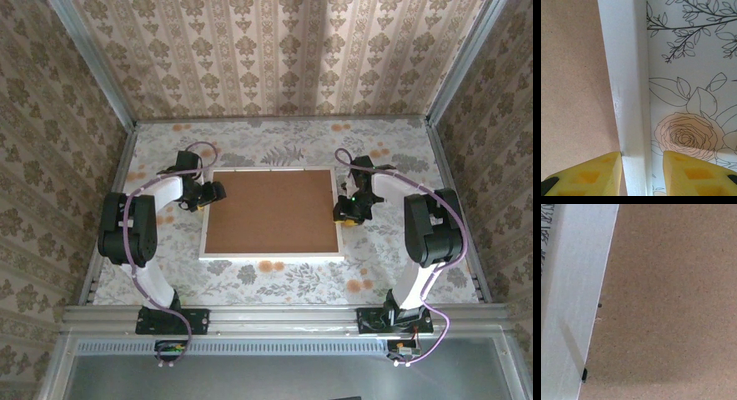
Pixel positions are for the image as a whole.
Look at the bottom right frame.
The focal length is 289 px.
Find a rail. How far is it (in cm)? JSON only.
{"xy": [570, 318], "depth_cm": 9.7}
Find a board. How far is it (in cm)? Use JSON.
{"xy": [725, 281], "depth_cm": 11.5}
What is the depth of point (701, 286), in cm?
11.1
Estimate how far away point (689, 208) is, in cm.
10.3
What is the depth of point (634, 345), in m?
0.107
